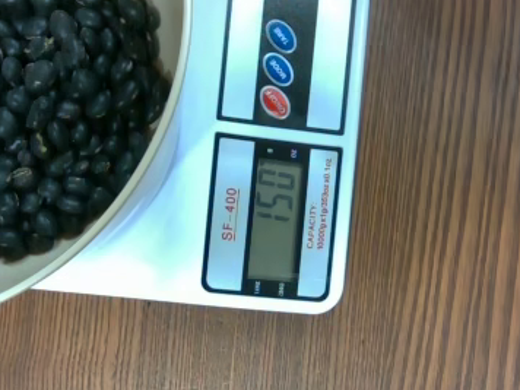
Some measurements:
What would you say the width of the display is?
about 2.0cm
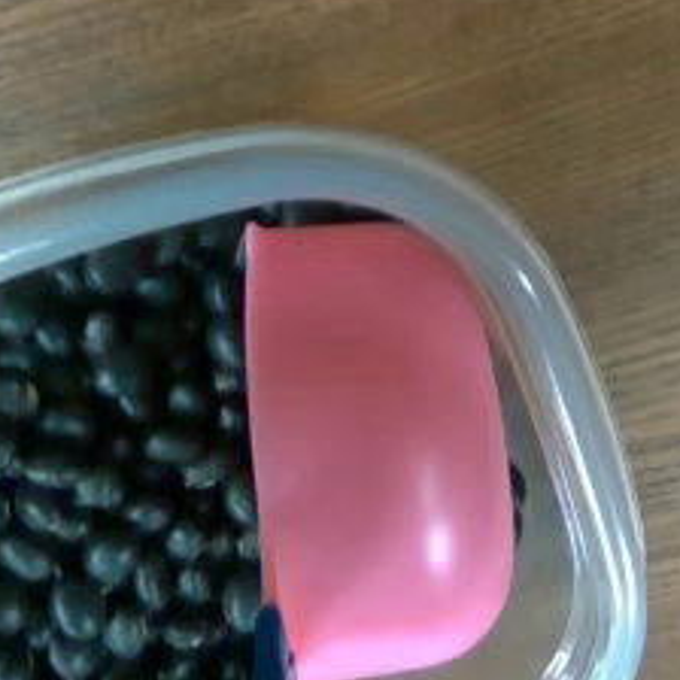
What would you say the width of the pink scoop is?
about 3.6cm
